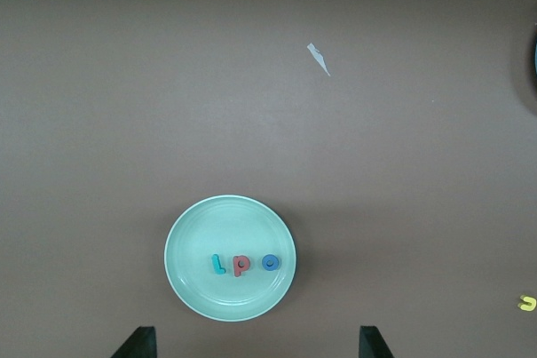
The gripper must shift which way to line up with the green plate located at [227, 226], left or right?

Left.

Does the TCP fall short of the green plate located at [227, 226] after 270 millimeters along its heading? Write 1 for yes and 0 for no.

1

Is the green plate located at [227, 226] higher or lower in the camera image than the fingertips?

Higher.

